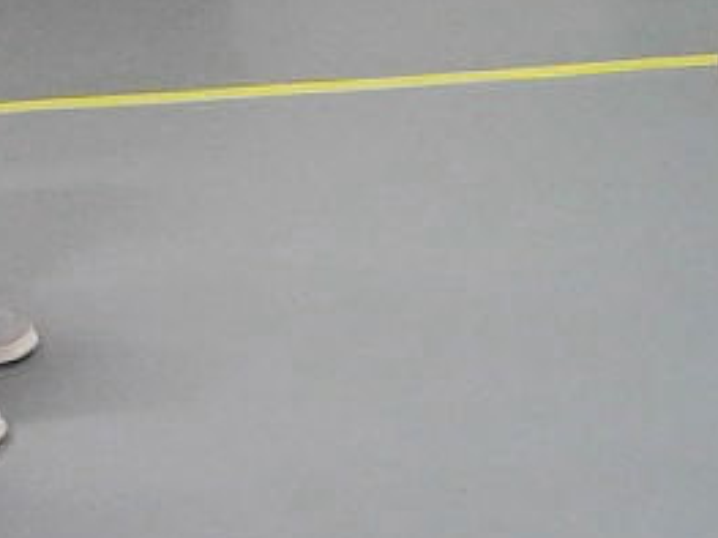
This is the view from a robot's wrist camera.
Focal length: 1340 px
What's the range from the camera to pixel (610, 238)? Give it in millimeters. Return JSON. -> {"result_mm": 2007}
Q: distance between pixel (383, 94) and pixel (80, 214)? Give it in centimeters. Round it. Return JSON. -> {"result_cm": 66}
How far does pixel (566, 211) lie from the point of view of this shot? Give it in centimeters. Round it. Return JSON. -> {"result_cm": 210}
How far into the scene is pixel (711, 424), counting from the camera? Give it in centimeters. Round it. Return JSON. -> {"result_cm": 159}
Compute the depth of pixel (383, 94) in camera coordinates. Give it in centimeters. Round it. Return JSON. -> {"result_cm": 257}
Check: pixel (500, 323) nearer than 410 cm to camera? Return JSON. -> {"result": true}
